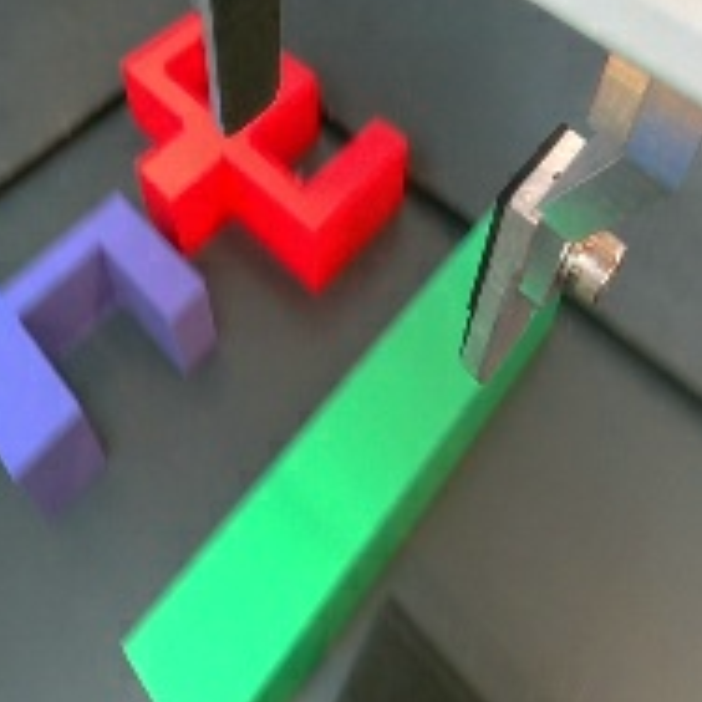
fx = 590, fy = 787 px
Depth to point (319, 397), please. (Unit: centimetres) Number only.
25.9
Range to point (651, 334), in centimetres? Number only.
26.1
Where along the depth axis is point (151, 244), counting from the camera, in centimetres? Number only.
25.8
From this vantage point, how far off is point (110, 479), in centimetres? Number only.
24.0
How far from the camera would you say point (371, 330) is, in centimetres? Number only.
27.6
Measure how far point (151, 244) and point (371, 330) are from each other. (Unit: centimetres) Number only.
10.5
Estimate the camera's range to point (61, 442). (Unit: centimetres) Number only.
21.8
